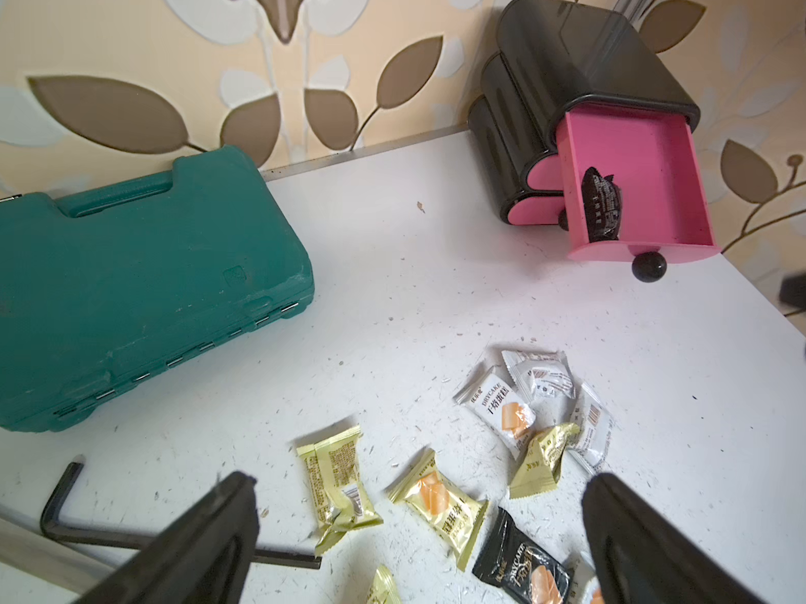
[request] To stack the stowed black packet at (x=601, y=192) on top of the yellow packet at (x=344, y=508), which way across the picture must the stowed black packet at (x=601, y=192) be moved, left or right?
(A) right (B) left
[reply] B
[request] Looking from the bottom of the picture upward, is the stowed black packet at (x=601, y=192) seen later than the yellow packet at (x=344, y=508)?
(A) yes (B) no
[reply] A
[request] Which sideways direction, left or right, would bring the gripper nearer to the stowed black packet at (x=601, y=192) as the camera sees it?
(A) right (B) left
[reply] A
